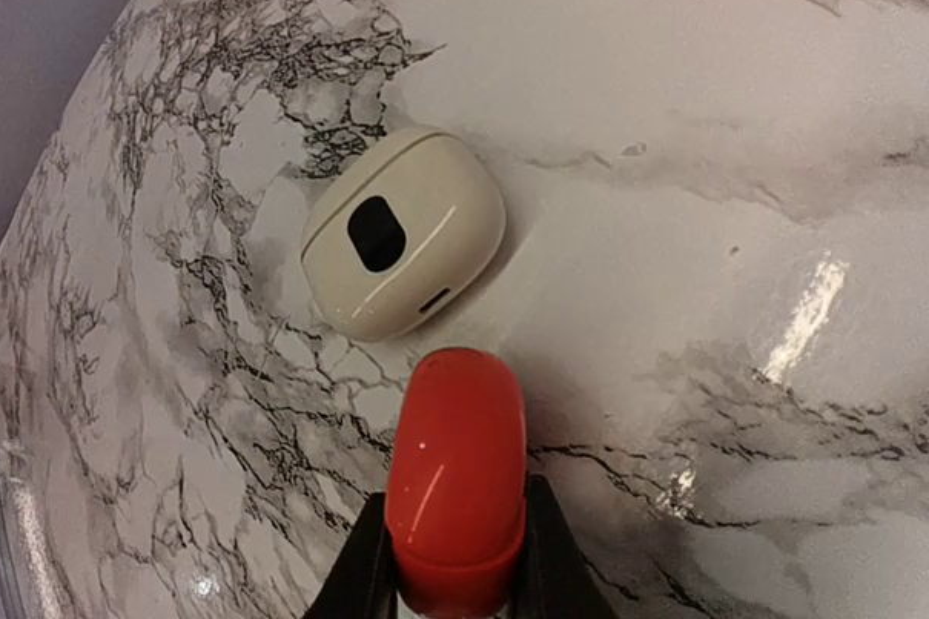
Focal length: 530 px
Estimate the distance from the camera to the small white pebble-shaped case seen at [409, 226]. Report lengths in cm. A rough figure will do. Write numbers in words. eleven centimetres
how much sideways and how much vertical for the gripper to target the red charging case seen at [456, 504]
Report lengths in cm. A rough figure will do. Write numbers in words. right by zero centimetres and up by three centimetres
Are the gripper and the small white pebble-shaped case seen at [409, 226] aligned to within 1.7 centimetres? no
